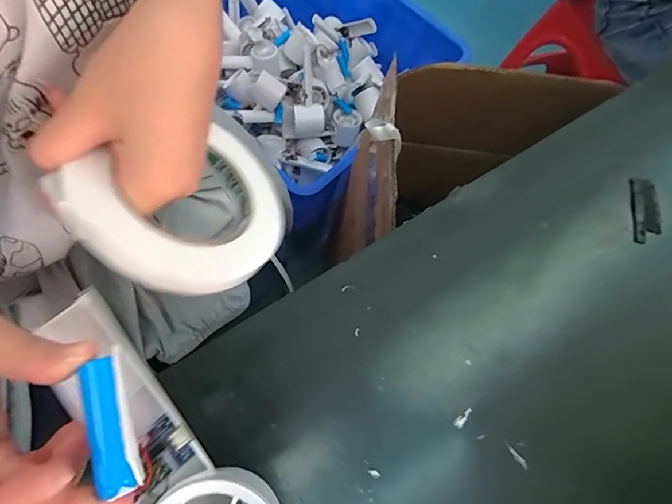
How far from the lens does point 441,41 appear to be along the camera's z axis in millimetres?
904

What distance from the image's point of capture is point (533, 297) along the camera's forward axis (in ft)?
0.845

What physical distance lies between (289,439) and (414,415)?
6.6cm

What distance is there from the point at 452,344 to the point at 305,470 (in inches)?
4.07

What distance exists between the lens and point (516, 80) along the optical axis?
1.700ft

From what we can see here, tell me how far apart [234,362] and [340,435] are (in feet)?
0.220

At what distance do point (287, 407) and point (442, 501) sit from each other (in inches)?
3.46

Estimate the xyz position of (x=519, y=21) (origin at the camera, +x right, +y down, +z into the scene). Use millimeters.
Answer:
(680, -863, 1673)

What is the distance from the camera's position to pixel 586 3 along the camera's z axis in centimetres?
86.4

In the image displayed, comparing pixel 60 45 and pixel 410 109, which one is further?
pixel 410 109

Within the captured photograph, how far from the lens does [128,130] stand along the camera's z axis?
0.188 metres

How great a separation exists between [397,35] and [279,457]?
0.977 m

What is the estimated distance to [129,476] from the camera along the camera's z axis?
0.150m

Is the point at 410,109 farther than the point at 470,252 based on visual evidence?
Yes

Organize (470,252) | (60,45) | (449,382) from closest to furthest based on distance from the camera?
(60,45), (449,382), (470,252)

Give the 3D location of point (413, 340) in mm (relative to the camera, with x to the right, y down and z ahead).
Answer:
(43, 50, 244)

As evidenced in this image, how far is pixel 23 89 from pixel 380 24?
94.1 cm

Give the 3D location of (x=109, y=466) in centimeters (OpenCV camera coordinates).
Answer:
(-8.1, 7.7, 14.7)

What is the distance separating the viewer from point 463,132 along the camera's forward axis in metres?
0.592

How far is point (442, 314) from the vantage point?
0.249m

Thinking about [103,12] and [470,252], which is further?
[470,252]

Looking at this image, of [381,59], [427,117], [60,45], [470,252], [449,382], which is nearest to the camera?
[60,45]

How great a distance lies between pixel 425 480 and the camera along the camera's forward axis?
0.716ft
